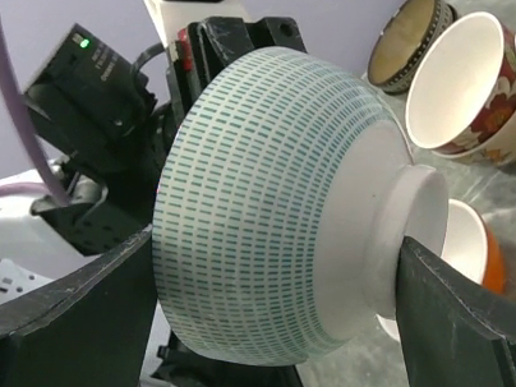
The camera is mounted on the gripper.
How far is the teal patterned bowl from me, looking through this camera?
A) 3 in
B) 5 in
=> B
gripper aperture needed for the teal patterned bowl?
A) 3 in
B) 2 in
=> A
